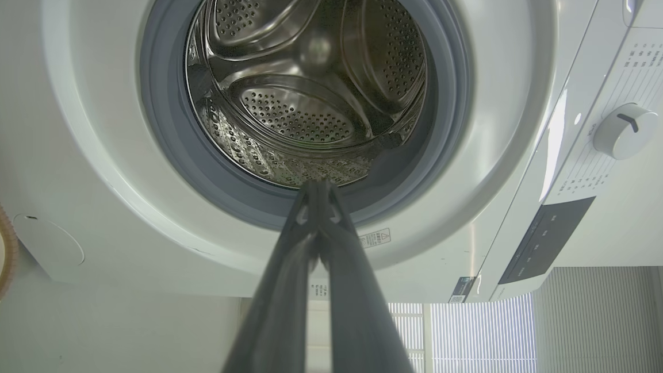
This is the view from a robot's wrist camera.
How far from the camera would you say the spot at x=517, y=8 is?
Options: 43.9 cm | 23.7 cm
23.7 cm
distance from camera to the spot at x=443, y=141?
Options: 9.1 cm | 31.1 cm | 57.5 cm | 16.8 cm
31.1 cm
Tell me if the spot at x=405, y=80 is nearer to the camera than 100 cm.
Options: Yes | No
Yes
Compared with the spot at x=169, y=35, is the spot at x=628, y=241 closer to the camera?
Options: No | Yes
No
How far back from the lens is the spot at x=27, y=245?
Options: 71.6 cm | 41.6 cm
41.6 cm
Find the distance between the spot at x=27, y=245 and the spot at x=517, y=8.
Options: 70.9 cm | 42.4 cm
70.9 cm
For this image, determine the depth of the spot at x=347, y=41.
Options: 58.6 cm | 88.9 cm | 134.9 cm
58.6 cm
